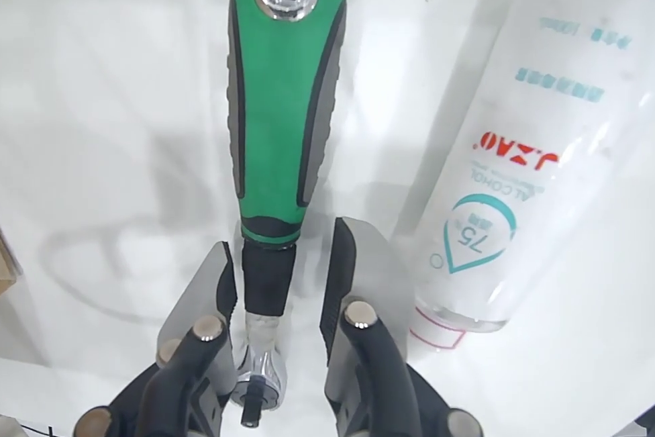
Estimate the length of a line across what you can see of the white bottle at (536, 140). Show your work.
Actual size ≈ 3.7 cm
Edges: (472, 102), (606, 181)
Size in pixels = sqrt((606 - 472)^2 + (181 - 102)^2) = 156 px
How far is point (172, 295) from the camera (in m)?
0.162
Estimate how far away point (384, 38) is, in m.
0.091
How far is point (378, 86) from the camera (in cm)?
9.9
